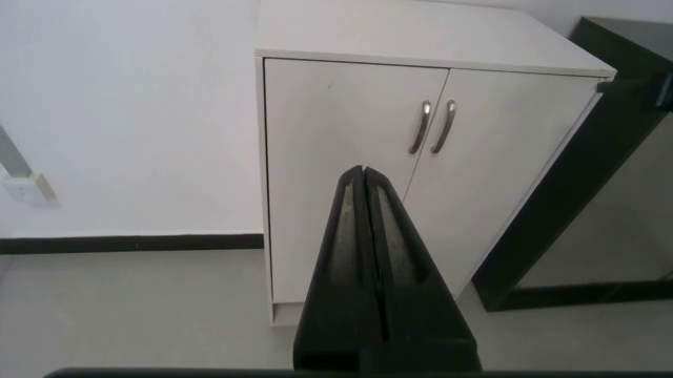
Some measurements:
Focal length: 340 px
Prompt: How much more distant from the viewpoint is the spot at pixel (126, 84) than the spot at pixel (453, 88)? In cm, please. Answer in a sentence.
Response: The spot at pixel (126, 84) is farther from the camera than the spot at pixel (453, 88) by 22.1 centimeters.

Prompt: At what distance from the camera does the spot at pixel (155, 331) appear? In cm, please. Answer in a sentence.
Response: The camera sees the spot at pixel (155, 331) at a depth of 86.9 centimeters.

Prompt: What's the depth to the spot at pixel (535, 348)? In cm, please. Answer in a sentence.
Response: From where the picture was taken, the spot at pixel (535, 348) is about 95.5 centimeters away.

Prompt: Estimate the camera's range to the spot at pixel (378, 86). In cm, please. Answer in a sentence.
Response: From the look of it, the spot at pixel (378, 86) is 43.9 centimeters from the camera.

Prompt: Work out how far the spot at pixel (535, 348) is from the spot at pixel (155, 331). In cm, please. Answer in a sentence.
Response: The Euclidean distance from the spot at pixel (535, 348) to the spot at pixel (155, 331) measures 103.0 centimeters.

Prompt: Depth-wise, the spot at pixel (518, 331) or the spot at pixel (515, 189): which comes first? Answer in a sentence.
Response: Of the spot at pixel (518, 331) and the spot at pixel (515, 189), the one in front from the camera's view is the spot at pixel (515, 189).

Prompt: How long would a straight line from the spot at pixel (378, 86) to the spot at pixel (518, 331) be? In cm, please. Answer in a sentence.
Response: Going straight from the spot at pixel (378, 86) to the spot at pixel (518, 331) covers 90.0 centimeters.

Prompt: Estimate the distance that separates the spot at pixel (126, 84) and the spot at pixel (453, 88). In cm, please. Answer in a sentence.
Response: From the spot at pixel (126, 84) to the spot at pixel (453, 88) it is 61.7 centimeters.

